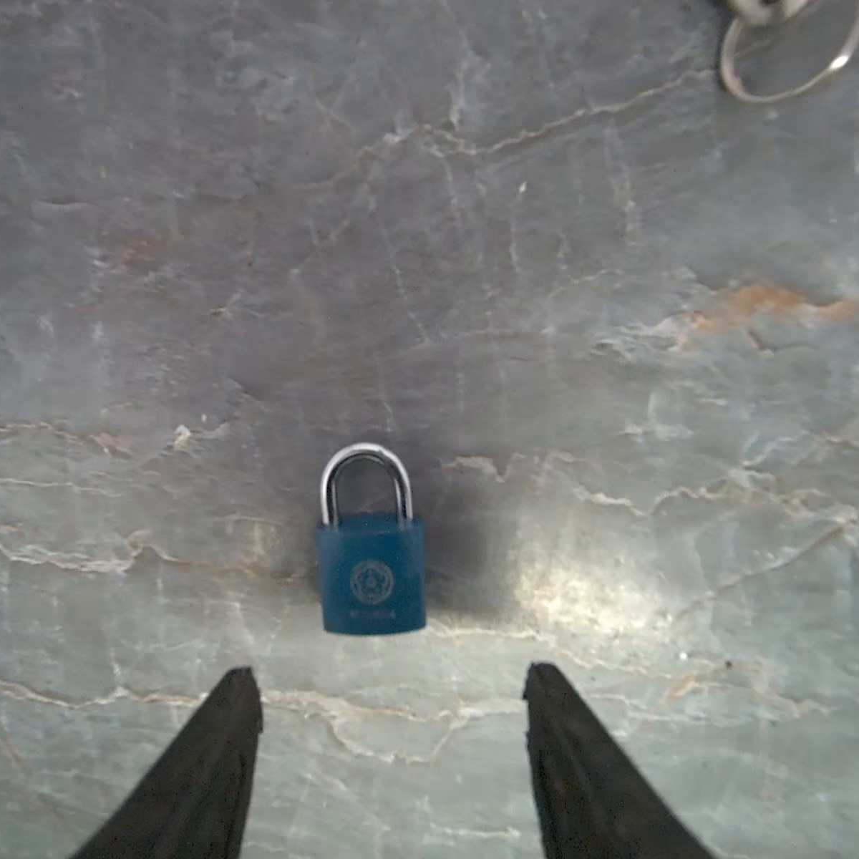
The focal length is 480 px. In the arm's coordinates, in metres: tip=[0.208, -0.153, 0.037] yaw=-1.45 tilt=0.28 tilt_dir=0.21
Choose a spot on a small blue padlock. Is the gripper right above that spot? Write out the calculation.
Small blue padlock: at (371, 572)
Spot straight below the gripper: (379, 643)
Offset right in the picture: about -0.001 m
Offset up in the picture: about 0.016 m
Picture right, in the arm's axes = (cos(yaw), sin(yaw)) = (cos(-1.45), sin(-1.45)) = (0.121, -0.993)
Picture up, in the arm's axes = (-sin(yaw), cos(yaw)) = (0.993, 0.121)
Move = offset right * picture right + offset up * picture up = -0.001 * (0.121, -0.993) + 0.016 * (0.993, 0.121) = (0.016, 0.003) m
Goal = tip + move = (0.208, -0.153) + (0.016, 0.003) = (0.224, -0.150) m
Length of the move = sqrt(0.016^2 + 0.003^2) = 0.016 m
Lined up (within 0.02 m)? 0.016 < 0.02, so yes
